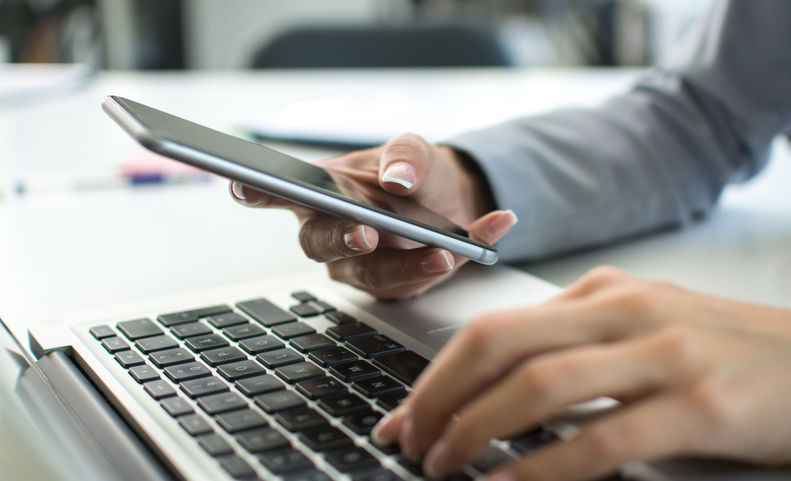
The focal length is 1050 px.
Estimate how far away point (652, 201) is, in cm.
56.6
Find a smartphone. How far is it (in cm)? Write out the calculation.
Position in the image: (292, 178)
Edges: (102, 105), (495, 254)
Size in pixels = √((495 - 102)² + (254 - 105)²) = 420 px
Real size ≈ 14.9 cm
Distance = focal length × real size / size in pixels = 1050 × 14.9 / 420 = 37.2 cm
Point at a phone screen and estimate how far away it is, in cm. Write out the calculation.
Position in the image: (287, 166)
Edges: (113, 96), (489, 248)
Size in pixels = √((489 - 113)² + (248 - 96)²) = 406 px
Real size ≈ 15.1 cm
Distance = focal length × real size / size in pixels = 1050 × 15.1 / 406 = 39.1 cm
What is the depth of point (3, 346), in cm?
41.4
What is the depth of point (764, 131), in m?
0.594
